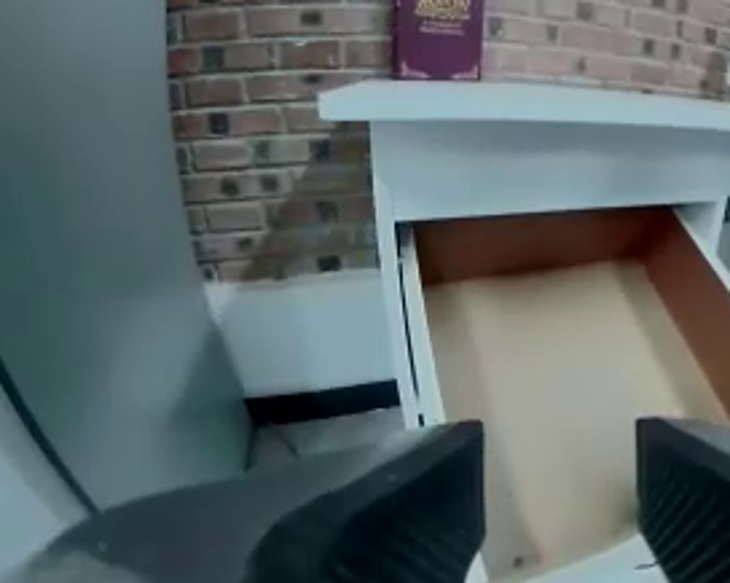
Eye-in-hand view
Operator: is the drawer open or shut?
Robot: it's open
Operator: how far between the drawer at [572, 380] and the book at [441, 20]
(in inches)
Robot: About 24.4 in
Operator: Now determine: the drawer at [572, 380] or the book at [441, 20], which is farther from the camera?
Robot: The book
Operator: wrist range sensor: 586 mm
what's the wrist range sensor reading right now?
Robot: 586 mm
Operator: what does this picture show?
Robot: a gripper's view of a pulled-out drawer in a white cabinet, with a purple book on top and a brick wall behind.
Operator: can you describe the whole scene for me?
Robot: a white piece of furniture stands against a brick wall with its drawer pulled out, and there's nothing much inside it. a purple book with gold lettering stands on top, and a big plain grey surface fills the left side. two dark gripper fingers show at the bottom of the view.
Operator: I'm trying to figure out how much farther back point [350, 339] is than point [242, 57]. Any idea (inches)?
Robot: About 9.6 in
